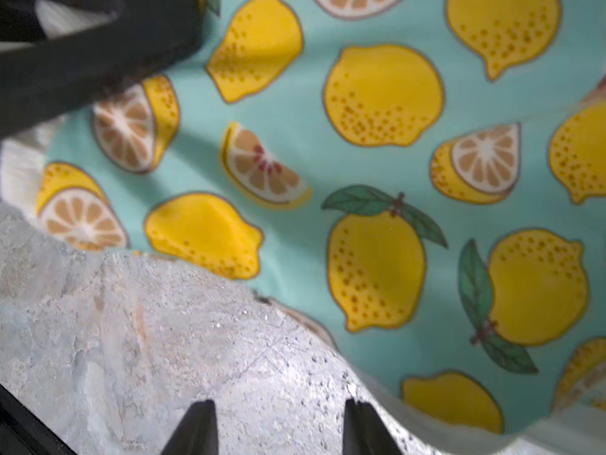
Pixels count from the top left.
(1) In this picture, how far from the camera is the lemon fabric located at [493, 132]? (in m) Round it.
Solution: 0.09
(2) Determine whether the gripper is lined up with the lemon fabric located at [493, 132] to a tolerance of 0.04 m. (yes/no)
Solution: No.
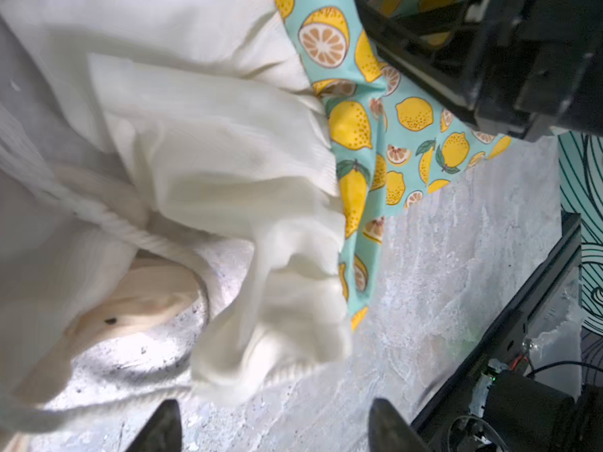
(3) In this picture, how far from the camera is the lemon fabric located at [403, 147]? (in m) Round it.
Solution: 0.18
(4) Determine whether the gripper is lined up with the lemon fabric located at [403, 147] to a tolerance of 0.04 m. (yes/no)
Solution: No.
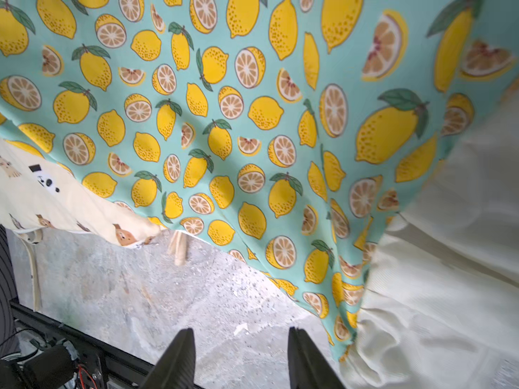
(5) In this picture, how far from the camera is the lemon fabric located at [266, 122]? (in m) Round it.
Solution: 0.16
